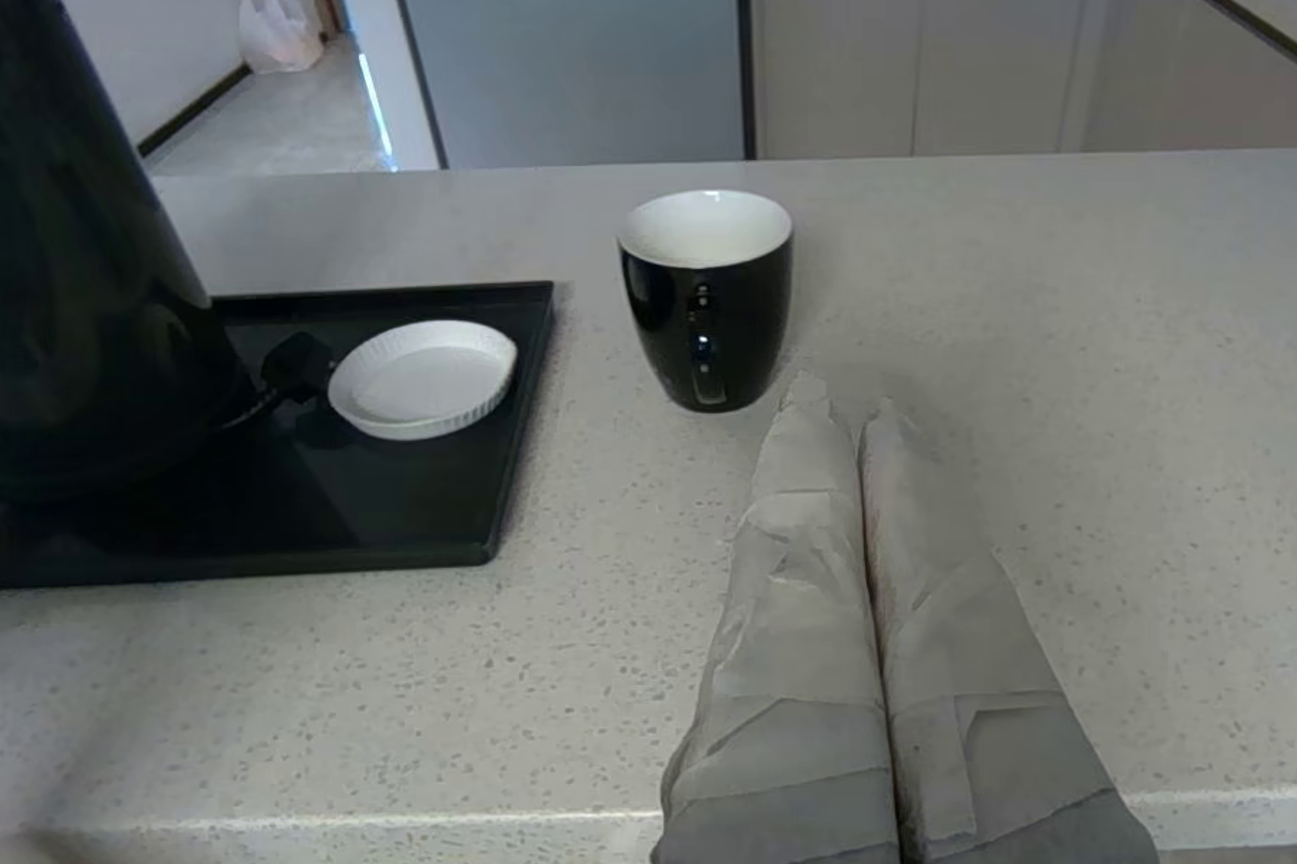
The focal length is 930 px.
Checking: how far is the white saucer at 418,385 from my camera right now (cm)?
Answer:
51.8
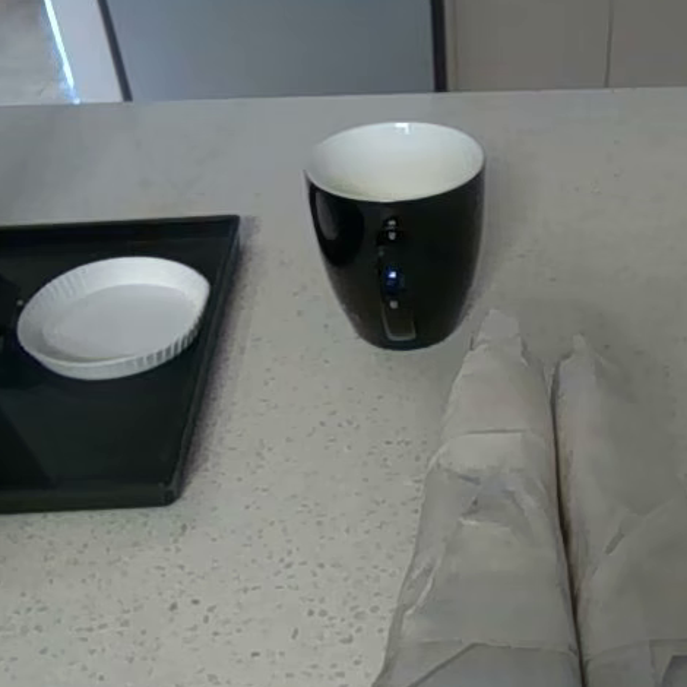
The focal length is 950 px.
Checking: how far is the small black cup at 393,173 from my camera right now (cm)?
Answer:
50.2
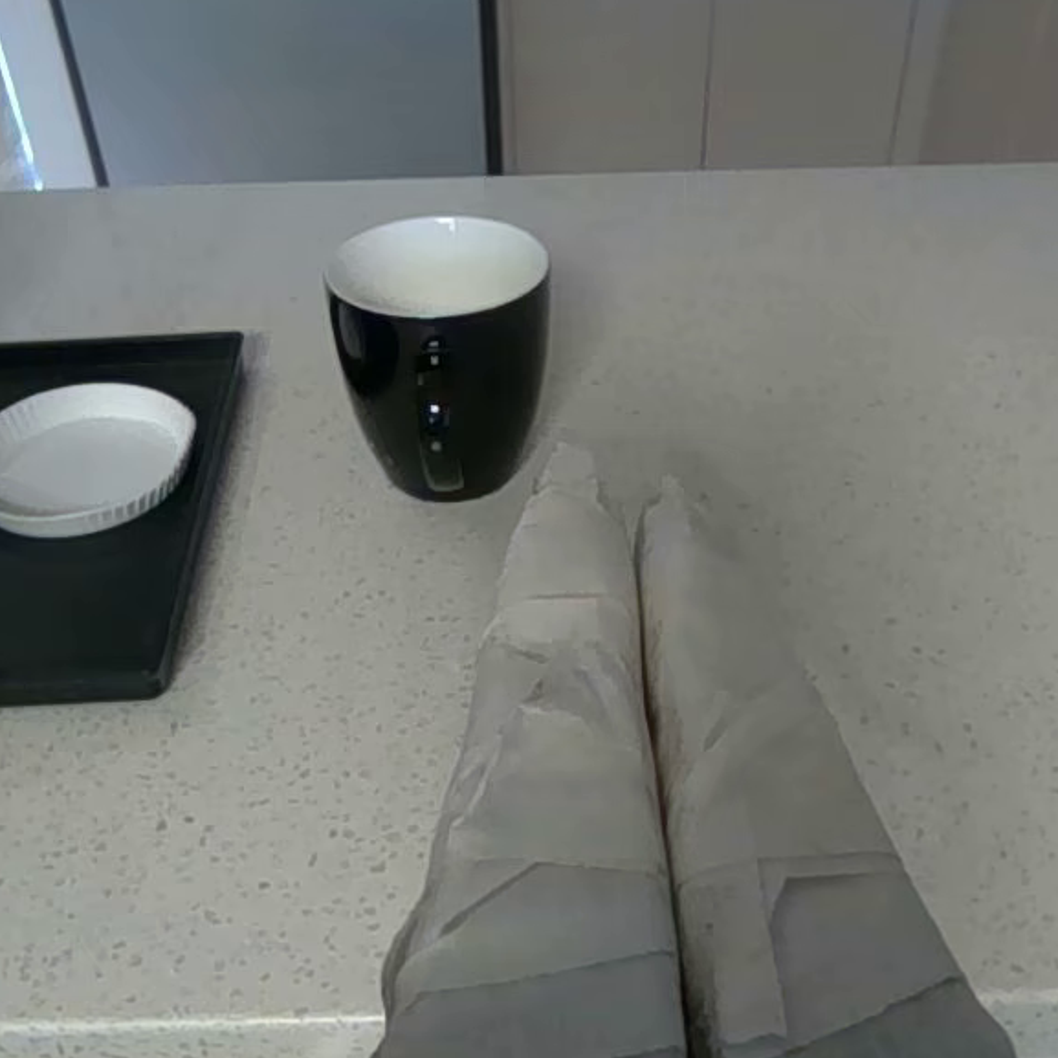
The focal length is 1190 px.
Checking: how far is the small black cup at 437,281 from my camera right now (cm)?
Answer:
50.3
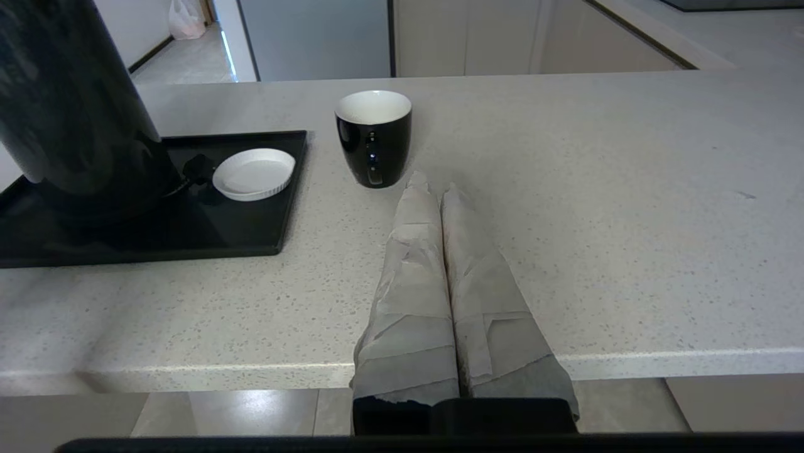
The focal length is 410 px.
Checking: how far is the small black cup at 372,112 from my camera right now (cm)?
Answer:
50.2
